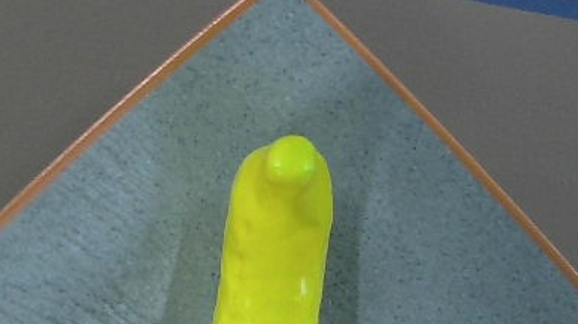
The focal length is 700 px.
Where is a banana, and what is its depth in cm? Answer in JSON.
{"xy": [280, 202], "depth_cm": 21.2}
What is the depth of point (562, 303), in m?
0.269
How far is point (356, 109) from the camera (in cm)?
24.9
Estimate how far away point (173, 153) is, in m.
0.233
